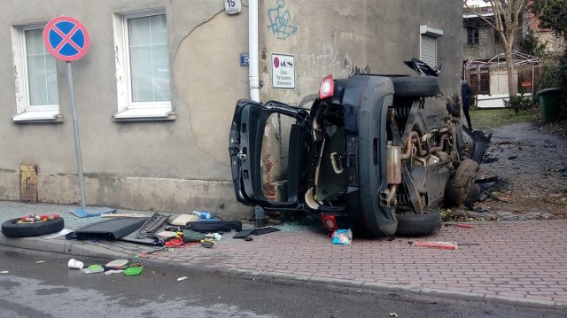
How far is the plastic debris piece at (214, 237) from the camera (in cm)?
713.1
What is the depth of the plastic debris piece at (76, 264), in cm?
625.4
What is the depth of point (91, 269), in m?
6.086
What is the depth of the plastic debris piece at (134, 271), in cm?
591.4
